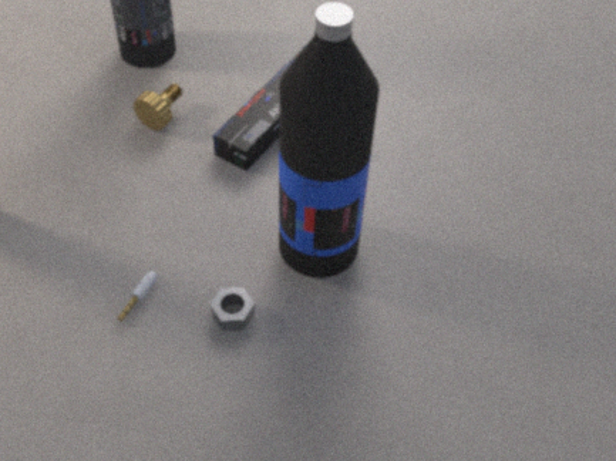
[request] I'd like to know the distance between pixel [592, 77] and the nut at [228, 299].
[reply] Just about 0.590 m.
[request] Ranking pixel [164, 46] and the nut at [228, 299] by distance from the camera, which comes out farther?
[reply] That would be pixel [164, 46].
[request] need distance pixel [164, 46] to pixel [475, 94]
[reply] I get 0.413 m.
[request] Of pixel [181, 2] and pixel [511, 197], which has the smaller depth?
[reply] Pixel [511, 197], it seems.
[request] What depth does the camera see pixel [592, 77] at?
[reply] About 1.067 m.
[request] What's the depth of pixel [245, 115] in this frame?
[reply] The depth is 0.952 m.
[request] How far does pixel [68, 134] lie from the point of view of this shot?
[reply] That's 0.973 m.
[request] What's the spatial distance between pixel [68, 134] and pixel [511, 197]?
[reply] They're about 0.537 m apart.
